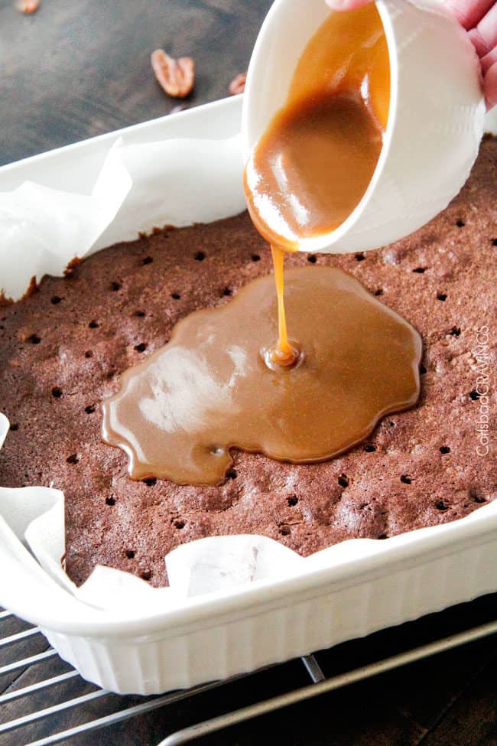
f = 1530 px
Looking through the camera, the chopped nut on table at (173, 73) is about 76.4 centimetres away.
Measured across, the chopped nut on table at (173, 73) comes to 2.0 centimetres.
